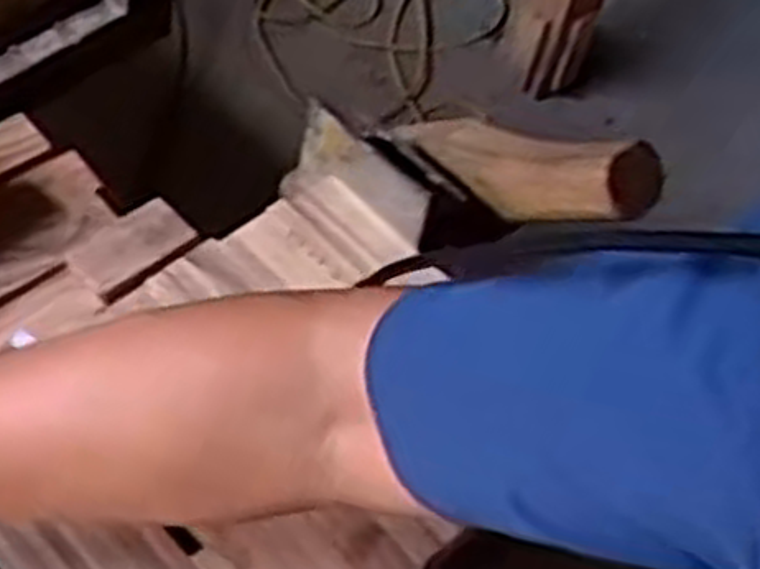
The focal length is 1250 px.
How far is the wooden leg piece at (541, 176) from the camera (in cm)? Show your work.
Edge pixels: (387, 137), (662, 173)
Real size ≈ 18.6 cm
Size in pixels = √((662 − 387)² + (173 − 137)²) = 277 px
Distance = focal length × real size ÷ size in pixels = 1250 × 18.6 ÷ 277 = 83.9 cm
